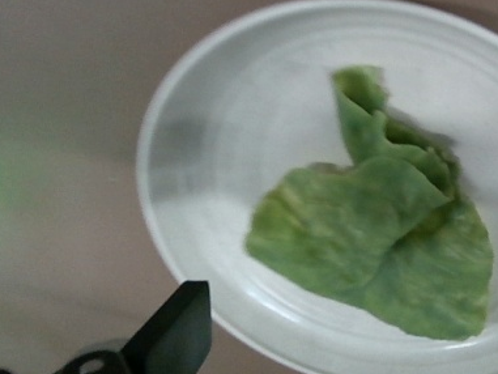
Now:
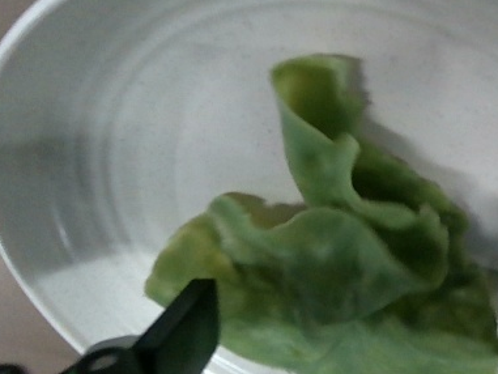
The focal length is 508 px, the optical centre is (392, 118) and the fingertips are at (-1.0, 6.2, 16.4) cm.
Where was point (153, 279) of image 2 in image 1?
[249, 232]
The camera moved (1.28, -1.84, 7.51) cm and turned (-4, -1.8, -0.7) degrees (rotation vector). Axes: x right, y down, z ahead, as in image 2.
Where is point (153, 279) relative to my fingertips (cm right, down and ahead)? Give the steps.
Match in image 1: (249, 232)
Lens distortion: small
With the camera's turn undone = (249, 232) rotated by (4, 1.8, 0.7) degrees = (267, 193)
Shift in x = 267 - 153 = 114 px
Pixels from centre = 267 - 392 = -125 px
Depth = (focal length · move right - pixels from centre · move ahead) / shift = (508 · 1.28 - (-125) · 7.51) / 114 = (650.24 - (-938.75)) / 114 = 1588.99 / 114 = 13.9 cm
Right of the camera = (x - centre x) · depth / focal length = (153 - 392) · 13.9 / 508 = -6.5 cm
Down from the camera = (y - centre y) · depth / focal length = (279 - 118) · 13.9 / 508 = 4.4 cm
Offset = (right, down, depth) - fingertips = (-6.5, 4.4, 13.9) - (-1.0, 6.2, 16.4) = (-5.5, -1.8, -2.5) cm
Between the fingers? no
